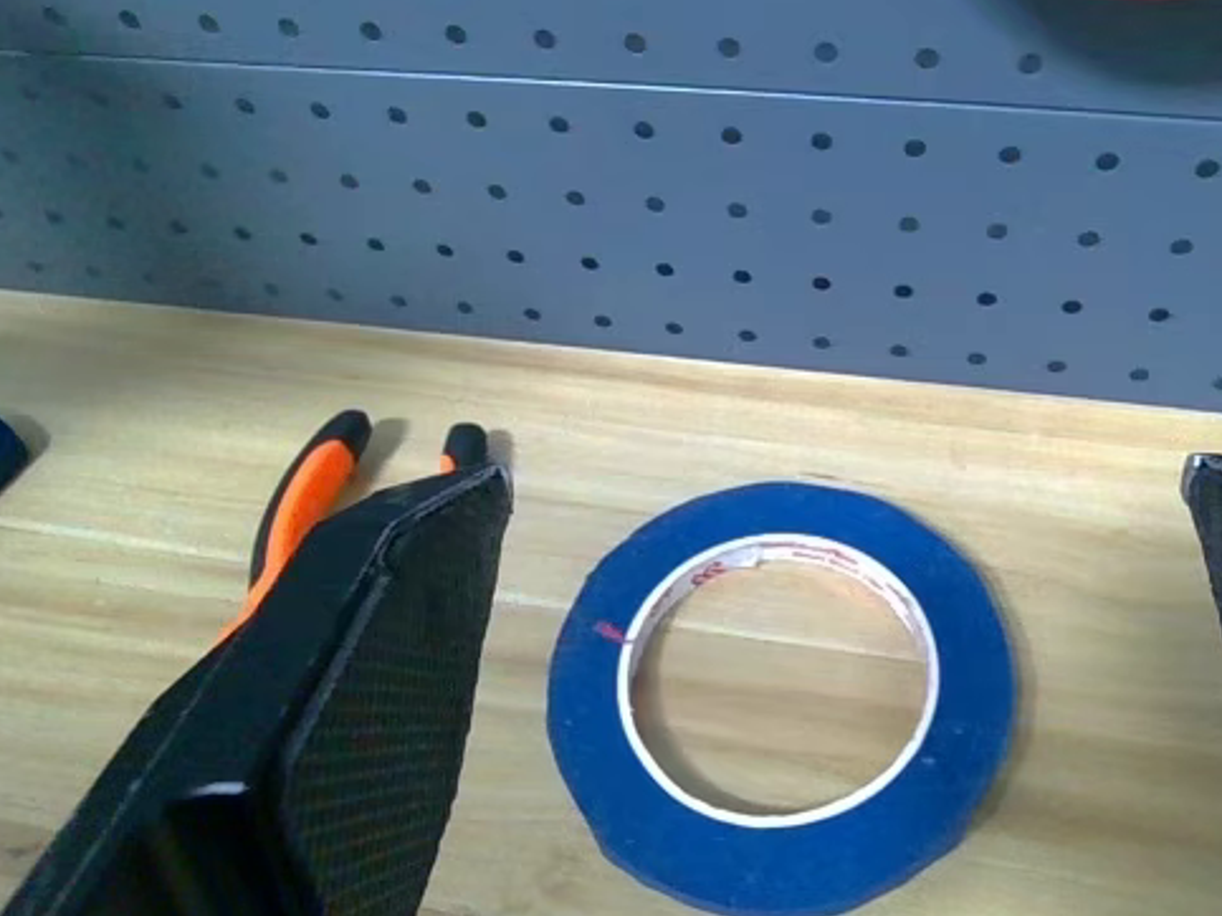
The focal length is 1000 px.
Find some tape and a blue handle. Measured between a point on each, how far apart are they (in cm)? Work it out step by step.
Tape: at (805, 864), depth ≈ 20.8 cm
Blue handle: at (1, 459), depth ≈ 30.9 cm
Gap across the image ≈ 25.8 cm
Depth gap = 30.9 - 20.8 = 10.1 cm
Total distance = sqrt(gap across the image^2 + depth gap^2) = sqrt(25.8^2 + 10.1^2) = 27.7 cm
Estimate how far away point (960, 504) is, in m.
0.293
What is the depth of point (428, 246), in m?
0.333
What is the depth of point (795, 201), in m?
0.295
